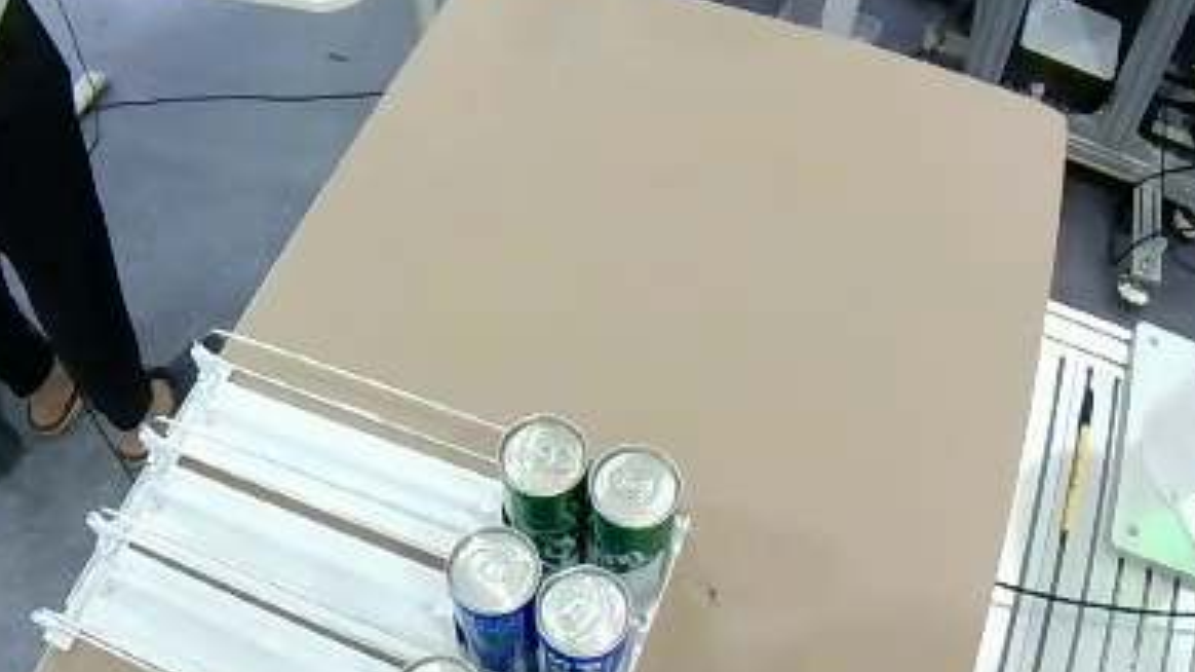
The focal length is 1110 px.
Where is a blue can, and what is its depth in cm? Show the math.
Location: (497, 565)
Opposite edges: (454, 604), (531, 604)
Size in the image = 531 - 454 = 77 px
Physical size ~ 4.1 cm
Depth = focal length * physical size / size in the image = 1110 * 4.1 / 77 = 59.1 cm
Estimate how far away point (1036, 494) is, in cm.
87.5
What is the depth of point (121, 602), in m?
0.746
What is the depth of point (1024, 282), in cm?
81.3
